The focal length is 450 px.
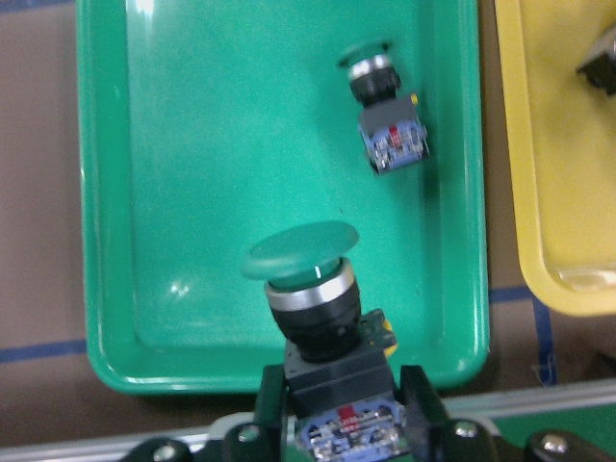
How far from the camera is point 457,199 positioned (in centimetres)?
28.2

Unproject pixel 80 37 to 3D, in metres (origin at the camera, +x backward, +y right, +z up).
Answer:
(-0.279, -0.144, 0.121)

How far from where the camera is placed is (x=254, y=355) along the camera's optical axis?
29.8cm

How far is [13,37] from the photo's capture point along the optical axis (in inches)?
12.11

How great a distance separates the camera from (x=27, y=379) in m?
0.310

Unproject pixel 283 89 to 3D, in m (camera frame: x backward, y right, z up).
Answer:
(-0.301, -0.018, 0.095)

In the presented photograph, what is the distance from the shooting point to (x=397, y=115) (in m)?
0.268

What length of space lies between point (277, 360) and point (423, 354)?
95 mm

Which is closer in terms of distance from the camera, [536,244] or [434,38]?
[536,244]

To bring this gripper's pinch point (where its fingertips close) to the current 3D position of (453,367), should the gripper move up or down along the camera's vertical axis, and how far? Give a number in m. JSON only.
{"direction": "down", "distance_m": 0.026}

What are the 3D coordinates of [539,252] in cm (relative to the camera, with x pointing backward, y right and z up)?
(-26.7, 13.7, -1.3)

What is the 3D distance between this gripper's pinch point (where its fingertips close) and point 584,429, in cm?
15.1

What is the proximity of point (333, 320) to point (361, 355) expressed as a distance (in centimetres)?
1.5

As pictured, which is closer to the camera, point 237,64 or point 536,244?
point 536,244

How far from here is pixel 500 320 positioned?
29.8cm

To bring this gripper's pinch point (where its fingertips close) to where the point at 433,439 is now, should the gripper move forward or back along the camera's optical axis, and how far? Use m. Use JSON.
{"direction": "back", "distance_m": 0.043}

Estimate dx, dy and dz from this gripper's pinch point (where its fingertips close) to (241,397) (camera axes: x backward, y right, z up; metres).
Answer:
(-0.146, -0.059, -0.056)

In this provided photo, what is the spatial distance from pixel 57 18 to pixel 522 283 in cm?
36.4

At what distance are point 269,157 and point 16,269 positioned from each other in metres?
0.193

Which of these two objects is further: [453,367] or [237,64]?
[237,64]

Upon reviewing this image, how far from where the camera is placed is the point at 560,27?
0.293 meters

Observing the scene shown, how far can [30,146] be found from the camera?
12.15 inches

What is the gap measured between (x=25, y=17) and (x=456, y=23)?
0.290m

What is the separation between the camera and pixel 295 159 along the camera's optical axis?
30.1 centimetres

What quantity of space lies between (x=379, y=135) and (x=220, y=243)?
4.97 inches
